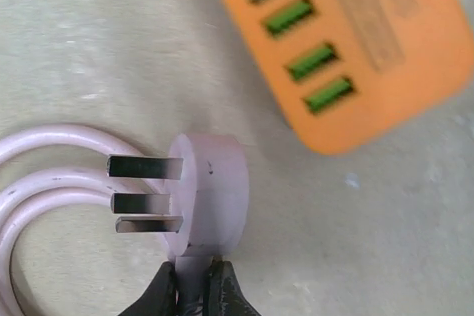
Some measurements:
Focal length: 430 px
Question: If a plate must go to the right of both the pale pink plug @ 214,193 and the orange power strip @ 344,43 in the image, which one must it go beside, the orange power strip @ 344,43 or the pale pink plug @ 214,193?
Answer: The orange power strip

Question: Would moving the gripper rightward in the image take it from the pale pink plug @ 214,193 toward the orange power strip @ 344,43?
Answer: Yes

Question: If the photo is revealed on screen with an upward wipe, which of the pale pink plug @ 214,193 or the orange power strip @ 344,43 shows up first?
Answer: The pale pink plug

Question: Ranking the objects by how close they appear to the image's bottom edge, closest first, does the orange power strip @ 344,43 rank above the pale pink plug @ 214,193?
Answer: No

